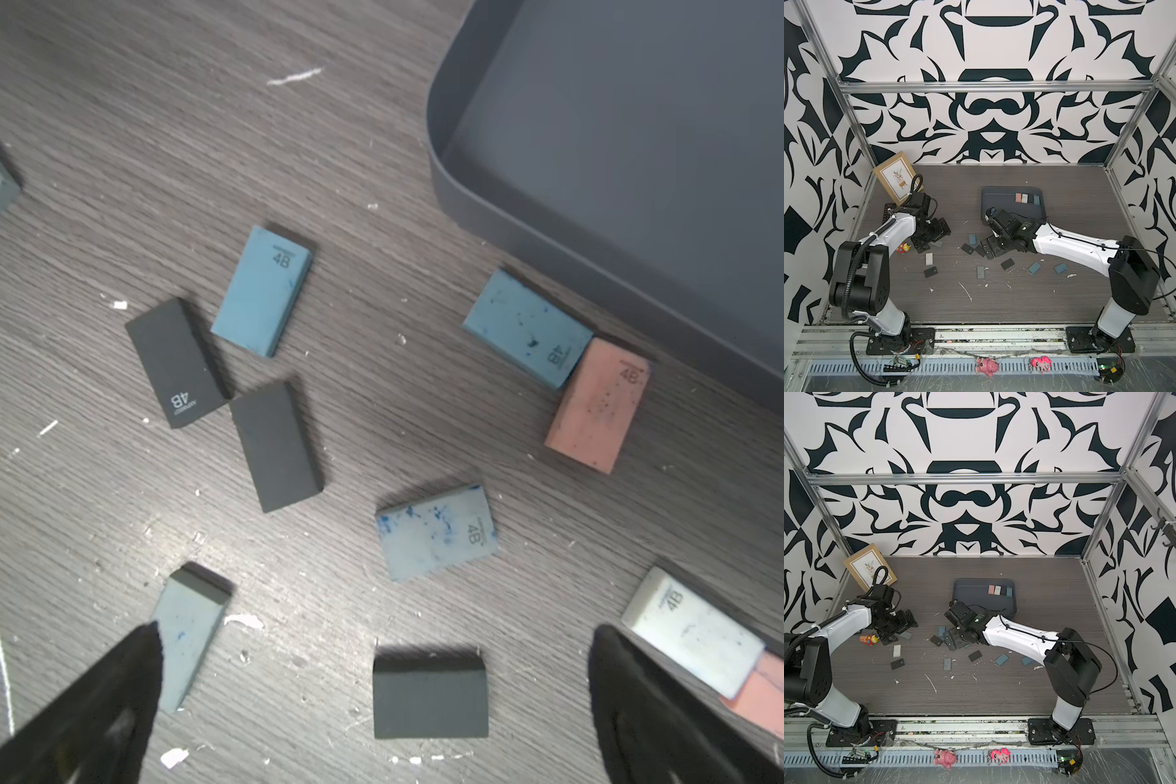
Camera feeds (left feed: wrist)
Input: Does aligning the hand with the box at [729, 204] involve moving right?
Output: Yep
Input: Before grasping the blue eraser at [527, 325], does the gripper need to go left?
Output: Nope
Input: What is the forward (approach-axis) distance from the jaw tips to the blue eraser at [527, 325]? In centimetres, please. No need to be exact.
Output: About 10 cm.
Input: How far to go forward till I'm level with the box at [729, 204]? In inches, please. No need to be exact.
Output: The box at [729, 204] is 5 in ahead.
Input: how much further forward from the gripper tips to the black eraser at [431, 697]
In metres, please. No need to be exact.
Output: About 0.04 m, forward only.
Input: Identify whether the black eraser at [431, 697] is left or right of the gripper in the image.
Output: Should be right.
